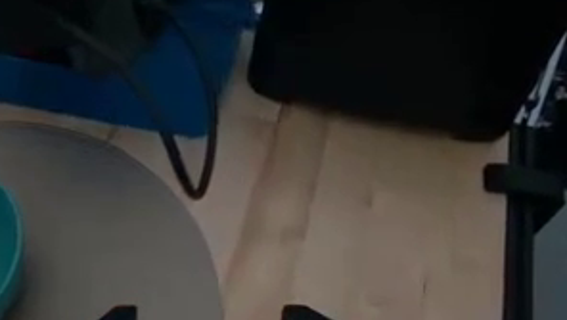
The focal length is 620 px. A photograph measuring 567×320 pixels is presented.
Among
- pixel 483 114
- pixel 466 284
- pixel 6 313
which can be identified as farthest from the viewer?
pixel 483 114

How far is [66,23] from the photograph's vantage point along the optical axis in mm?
375

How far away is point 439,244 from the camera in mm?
518

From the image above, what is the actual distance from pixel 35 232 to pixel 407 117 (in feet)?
1.086

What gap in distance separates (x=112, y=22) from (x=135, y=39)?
2.1cm

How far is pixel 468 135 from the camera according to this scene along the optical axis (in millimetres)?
581

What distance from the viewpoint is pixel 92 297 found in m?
0.443

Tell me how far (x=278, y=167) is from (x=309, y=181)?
2.8 centimetres

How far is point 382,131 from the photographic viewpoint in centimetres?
58.2

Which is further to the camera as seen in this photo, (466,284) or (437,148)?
(437,148)

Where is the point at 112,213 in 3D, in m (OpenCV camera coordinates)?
(-0.139, 0.043, 0.490)

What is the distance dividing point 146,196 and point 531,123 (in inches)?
13.69

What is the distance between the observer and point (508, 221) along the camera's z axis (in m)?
0.540

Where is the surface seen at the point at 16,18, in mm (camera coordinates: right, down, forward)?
(-160, -86, 360)

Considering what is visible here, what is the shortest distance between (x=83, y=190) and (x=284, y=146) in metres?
0.179

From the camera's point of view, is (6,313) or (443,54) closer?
(6,313)

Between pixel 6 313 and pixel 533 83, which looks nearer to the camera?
pixel 6 313

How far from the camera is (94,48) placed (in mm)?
407

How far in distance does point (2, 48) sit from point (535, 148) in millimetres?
454

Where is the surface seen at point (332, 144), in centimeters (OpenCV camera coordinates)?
(4.0, -1.2, 56.6)

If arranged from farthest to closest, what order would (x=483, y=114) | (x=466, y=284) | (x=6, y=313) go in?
(x=483, y=114) > (x=466, y=284) > (x=6, y=313)

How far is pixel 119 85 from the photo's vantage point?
51.1 centimetres

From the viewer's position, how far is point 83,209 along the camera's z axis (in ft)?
1.603
